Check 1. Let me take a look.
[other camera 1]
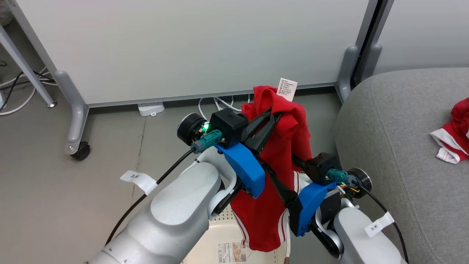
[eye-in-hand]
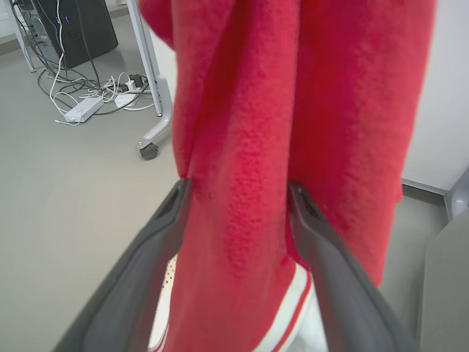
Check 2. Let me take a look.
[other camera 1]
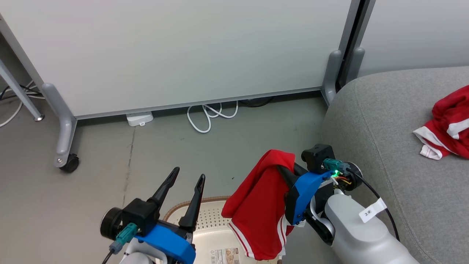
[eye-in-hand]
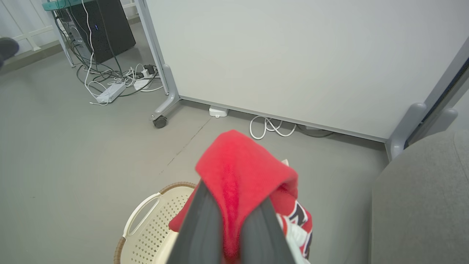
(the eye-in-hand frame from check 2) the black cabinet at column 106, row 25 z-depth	61.7 in
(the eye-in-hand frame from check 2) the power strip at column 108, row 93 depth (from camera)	43.7 in
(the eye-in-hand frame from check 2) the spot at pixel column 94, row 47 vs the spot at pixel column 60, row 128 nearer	the spot at pixel column 60, row 128
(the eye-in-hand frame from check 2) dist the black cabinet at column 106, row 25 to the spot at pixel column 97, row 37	6.9 in
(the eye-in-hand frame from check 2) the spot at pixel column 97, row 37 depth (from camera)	58.4 in
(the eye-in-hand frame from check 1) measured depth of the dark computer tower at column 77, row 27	60.7 in
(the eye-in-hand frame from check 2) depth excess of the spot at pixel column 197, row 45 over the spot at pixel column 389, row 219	14.3 in
